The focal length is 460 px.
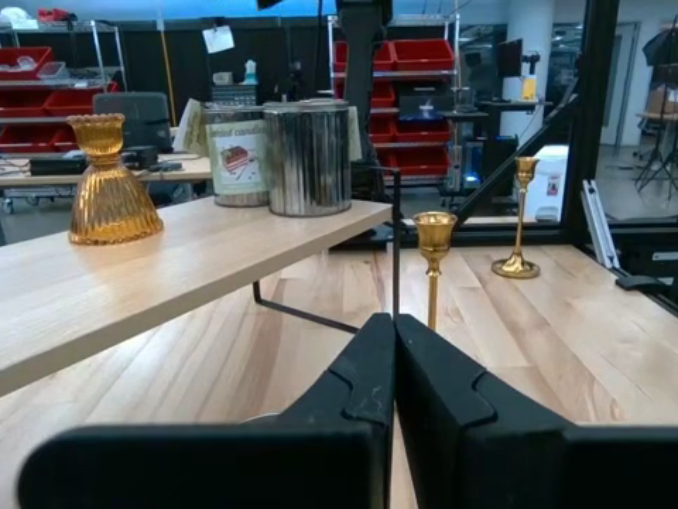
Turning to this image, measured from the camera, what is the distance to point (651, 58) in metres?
3.606

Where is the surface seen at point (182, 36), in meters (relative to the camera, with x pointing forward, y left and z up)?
(3.437, 1.162, 1.625)

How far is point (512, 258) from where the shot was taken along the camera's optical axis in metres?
0.665

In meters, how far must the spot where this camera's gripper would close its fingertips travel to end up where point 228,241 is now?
0.250

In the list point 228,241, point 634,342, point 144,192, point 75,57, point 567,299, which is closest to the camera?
point 228,241

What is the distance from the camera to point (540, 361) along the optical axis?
43.2cm

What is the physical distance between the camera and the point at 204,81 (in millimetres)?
3542

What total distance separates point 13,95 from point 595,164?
4.156m

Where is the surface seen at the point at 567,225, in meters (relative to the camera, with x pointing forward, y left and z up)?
(0.747, -0.379, 0.048)

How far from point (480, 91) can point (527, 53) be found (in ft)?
1.554

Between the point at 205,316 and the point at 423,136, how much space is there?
9.625ft

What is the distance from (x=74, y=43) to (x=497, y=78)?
3.264 metres

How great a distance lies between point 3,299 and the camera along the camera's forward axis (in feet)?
0.831

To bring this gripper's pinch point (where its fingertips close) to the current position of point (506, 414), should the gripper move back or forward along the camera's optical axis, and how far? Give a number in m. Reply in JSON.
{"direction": "back", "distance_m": 0.050}

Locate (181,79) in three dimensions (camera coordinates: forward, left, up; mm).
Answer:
(3531, 1203, 1333)

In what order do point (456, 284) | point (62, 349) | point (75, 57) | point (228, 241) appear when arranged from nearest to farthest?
point (62, 349), point (228, 241), point (456, 284), point (75, 57)

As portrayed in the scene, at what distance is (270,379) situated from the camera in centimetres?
42.2

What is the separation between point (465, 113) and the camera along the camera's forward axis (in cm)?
319.5

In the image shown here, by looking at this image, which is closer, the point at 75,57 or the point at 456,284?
the point at 456,284

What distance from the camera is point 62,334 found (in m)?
0.211

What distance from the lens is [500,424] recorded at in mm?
57

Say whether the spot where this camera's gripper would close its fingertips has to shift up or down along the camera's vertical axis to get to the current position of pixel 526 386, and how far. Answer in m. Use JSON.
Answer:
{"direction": "down", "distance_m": 0.096}

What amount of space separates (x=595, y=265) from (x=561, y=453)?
72.5cm

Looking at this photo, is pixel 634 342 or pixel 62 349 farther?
pixel 634 342

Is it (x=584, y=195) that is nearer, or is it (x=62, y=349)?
(x=62, y=349)

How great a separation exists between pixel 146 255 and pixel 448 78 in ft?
10.680

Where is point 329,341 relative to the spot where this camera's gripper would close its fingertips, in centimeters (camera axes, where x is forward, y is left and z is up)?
(37.3, 2.3, -7.2)
